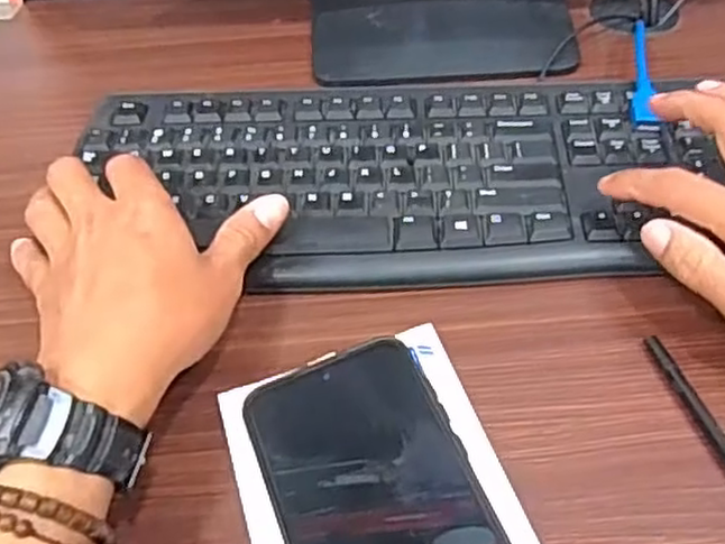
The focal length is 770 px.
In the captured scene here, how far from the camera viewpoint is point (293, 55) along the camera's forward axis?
54.9 cm

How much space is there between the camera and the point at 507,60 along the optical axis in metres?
0.519

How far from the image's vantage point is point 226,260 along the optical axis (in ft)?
1.208

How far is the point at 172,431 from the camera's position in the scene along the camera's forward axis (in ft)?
1.206

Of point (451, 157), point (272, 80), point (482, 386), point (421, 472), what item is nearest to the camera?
point (421, 472)

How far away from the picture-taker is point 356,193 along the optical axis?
16.85 inches

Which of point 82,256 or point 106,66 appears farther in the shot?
point 106,66

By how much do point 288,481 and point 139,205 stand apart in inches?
5.50

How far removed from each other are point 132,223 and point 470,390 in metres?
0.172

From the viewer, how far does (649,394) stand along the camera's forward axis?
358 mm

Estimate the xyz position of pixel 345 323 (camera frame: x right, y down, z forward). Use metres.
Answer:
(-0.008, 0.025, 0.396)

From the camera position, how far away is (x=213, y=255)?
0.368 meters

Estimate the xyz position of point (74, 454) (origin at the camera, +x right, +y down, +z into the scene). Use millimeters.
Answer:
(-100, 62, 285)

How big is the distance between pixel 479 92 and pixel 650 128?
10.7cm

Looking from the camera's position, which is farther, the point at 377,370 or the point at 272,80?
the point at 272,80

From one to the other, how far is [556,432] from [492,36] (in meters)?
0.301

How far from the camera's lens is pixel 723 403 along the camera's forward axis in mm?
351

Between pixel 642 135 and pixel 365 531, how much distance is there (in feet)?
0.896

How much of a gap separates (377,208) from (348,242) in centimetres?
2.8

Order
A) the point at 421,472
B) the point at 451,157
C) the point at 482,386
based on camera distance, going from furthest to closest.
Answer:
the point at 451,157
the point at 482,386
the point at 421,472

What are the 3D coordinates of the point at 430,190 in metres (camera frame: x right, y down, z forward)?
(0.039, -0.047, 0.425)

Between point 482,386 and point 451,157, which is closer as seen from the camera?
point 482,386

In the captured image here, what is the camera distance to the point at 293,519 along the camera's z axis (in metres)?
0.322
